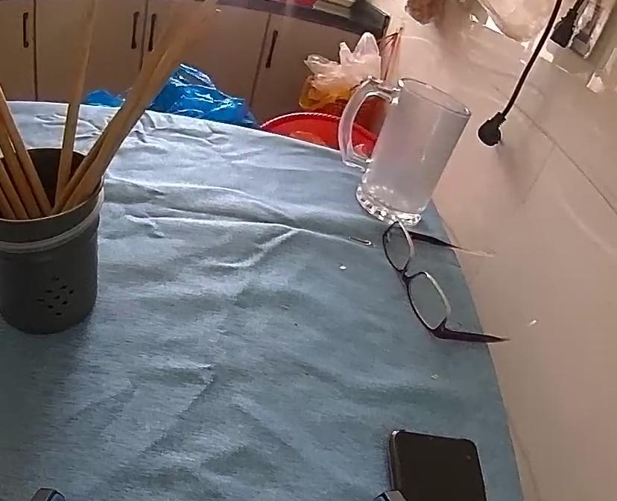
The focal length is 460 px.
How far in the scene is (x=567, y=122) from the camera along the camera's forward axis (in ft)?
1.688

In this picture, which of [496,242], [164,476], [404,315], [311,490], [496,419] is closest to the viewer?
[164,476]

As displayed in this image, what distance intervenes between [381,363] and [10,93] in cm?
158.0

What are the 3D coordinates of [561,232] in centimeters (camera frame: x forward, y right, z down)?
(50.2, 30.9, -4.1)

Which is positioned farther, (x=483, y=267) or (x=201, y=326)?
(x=483, y=267)

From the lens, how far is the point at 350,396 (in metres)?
0.305

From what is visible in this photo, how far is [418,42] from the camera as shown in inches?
40.93

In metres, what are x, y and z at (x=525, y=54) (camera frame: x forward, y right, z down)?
(0.608, 0.341, -0.321)

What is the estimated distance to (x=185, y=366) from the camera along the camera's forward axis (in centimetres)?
28.0

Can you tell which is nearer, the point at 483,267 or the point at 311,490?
the point at 311,490

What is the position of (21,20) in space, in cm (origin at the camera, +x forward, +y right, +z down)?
(114.9, -84.0, -82.4)

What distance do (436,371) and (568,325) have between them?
221 millimetres

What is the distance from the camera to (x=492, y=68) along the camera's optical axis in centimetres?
70.6

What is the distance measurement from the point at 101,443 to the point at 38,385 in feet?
0.189

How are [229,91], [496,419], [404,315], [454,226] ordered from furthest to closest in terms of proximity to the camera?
[229,91]
[454,226]
[404,315]
[496,419]

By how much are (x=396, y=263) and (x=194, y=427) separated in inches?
10.36

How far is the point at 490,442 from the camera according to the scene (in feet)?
1.033

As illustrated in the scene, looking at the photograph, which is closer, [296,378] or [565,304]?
[296,378]

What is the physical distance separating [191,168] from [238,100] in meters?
0.382

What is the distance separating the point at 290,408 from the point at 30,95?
1.536 meters

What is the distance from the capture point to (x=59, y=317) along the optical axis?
26.1 centimetres

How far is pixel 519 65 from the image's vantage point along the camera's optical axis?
0.626 metres

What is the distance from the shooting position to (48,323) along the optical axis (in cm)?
25.8
